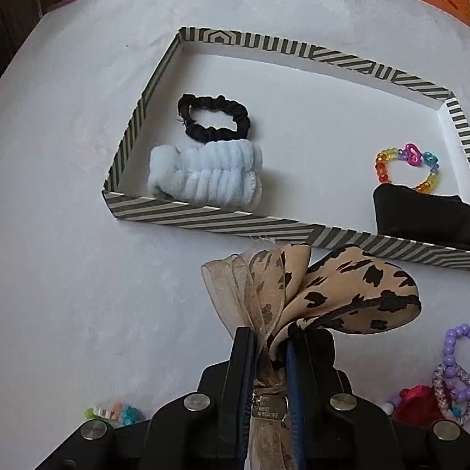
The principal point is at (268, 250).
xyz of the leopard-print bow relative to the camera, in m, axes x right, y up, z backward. (-0.001, -0.015, -0.116)
